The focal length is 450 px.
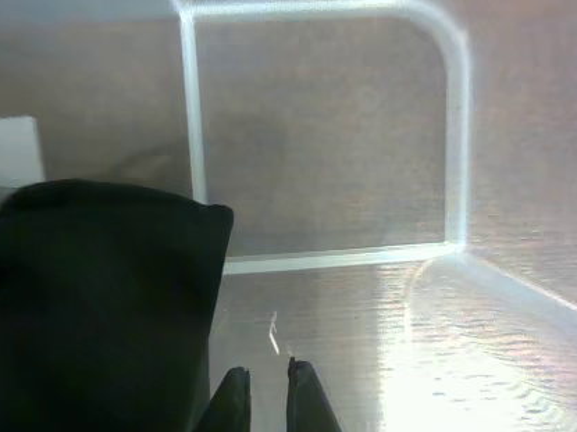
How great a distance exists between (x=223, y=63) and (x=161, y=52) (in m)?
0.02

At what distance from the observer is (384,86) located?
0.13 meters

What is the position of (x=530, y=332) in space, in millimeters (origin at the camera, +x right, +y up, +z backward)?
(78, -38, -152)

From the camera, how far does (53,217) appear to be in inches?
3.63

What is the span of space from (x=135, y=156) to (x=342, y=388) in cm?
9.6

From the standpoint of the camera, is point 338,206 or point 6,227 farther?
point 338,206

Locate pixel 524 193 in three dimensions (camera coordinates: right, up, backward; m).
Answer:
(0.073, 0.007, -0.146)

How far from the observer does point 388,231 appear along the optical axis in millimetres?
140

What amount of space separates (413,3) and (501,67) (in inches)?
1.29

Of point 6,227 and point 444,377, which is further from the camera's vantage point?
point 444,377

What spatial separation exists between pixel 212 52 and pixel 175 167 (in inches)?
1.32

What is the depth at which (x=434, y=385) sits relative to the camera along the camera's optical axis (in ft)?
0.49

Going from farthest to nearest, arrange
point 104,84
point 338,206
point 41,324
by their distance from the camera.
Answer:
point 338,206, point 104,84, point 41,324

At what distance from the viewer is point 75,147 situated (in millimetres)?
116

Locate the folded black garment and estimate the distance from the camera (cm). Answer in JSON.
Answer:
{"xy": [47, 324], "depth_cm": 8.7}

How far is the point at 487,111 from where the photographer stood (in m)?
0.14

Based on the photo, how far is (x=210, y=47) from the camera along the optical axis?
124 mm

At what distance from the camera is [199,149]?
0.405ft
